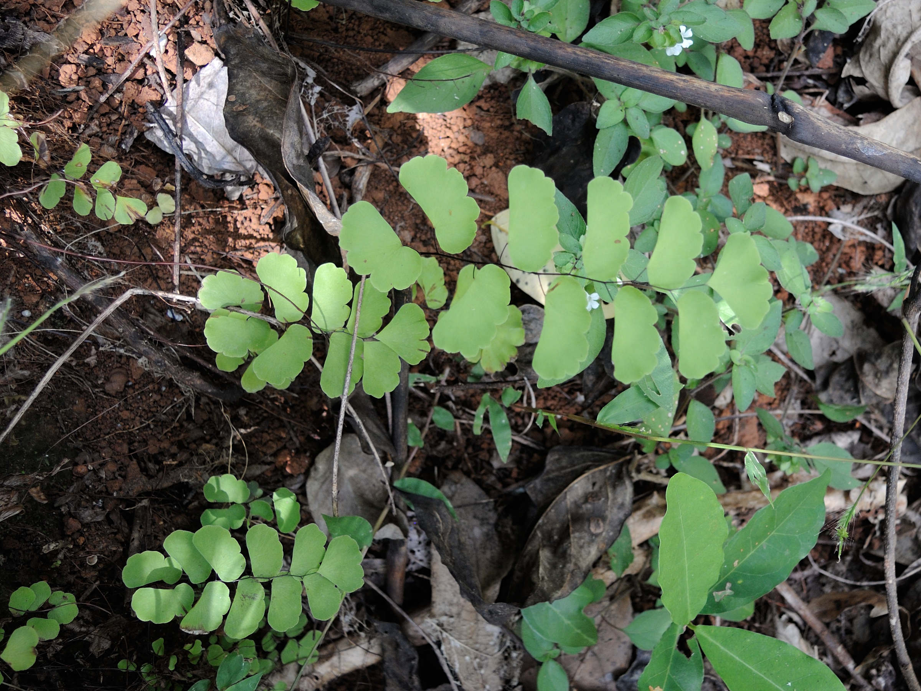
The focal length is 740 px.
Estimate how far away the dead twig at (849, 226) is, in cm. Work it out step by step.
Edges: (787, 217), (893, 248)
Real size: about 6.8 cm
Size in the image = sqrt((893 - 787)^2 + (248 - 217)^2) = 110 px
Distance from the camera = focal length * real size / size in the image = 740 * 6.8 / 110 = 45.7 cm
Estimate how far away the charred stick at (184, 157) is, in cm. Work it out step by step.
Edges: (145, 107), (250, 183)
Real size: about 8.2 cm
Size in the image = sqrt((250 - 145)^2 + (183 - 107)^2) = 130 px
Distance from the camera = focal length * real size / size in the image = 740 * 8.2 / 130 = 46.7 cm
